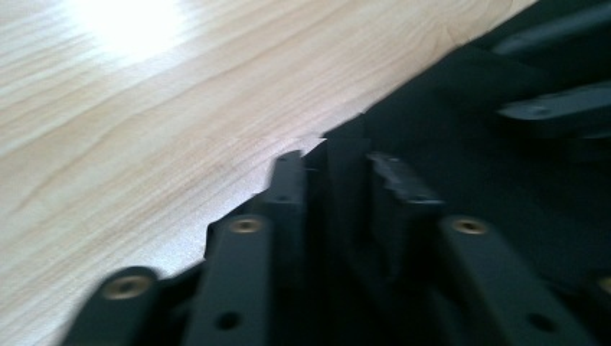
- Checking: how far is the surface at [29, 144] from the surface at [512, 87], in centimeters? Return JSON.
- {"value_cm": 21.5}
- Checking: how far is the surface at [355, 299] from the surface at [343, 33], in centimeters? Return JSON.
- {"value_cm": 13.5}
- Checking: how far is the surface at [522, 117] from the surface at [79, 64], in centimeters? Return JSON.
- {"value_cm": 18.9}
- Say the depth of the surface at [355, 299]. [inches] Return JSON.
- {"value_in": 3.3}
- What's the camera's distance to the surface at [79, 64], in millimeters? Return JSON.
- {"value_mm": 137}
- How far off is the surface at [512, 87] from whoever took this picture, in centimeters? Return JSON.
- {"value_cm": 15.5}
